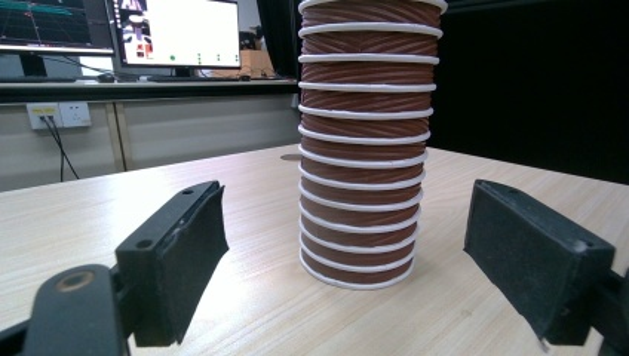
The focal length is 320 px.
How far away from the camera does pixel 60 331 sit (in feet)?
0.163

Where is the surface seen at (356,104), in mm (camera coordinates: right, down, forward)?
(23, -41, 178)

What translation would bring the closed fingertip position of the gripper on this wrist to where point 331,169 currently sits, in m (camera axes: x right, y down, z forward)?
(0.001, -0.013, 0.082)

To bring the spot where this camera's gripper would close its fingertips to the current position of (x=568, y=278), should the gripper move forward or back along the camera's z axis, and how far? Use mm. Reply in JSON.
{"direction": "back", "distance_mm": 49}

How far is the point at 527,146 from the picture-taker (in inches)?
28.08

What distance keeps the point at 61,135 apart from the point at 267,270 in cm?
130.8

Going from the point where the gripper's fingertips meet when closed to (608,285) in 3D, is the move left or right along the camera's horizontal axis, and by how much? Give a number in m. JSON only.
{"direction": "right", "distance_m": 0.049}

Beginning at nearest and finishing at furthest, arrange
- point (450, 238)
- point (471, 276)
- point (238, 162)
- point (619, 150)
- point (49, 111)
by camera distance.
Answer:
1. point (471, 276)
2. point (450, 238)
3. point (238, 162)
4. point (619, 150)
5. point (49, 111)

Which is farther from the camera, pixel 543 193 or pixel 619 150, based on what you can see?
pixel 619 150

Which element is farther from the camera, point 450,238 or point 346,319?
point 450,238

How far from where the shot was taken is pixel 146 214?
1.064 feet

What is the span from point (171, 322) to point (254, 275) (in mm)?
163

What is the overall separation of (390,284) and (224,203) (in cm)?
20.8

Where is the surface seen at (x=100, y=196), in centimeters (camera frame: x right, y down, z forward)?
(-24.6, 2.1, 36.6)

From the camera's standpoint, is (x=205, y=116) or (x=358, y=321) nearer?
(x=358, y=321)

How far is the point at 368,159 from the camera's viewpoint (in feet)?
0.611

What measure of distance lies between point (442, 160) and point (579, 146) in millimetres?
352

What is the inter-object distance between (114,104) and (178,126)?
254mm

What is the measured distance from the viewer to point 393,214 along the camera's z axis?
0.200 metres

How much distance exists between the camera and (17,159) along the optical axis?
110.6 centimetres

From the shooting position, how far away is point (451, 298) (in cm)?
20.3

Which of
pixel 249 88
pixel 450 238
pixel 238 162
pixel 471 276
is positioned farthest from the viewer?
pixel 249 88

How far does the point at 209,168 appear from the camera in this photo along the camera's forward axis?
0.480 metres

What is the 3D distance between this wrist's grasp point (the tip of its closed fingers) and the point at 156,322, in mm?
67

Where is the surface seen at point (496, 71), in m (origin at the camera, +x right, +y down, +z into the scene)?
(0.412, -0.242, 0.726)

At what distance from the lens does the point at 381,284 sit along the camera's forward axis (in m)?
0.213

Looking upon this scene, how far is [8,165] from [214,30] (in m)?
1.080
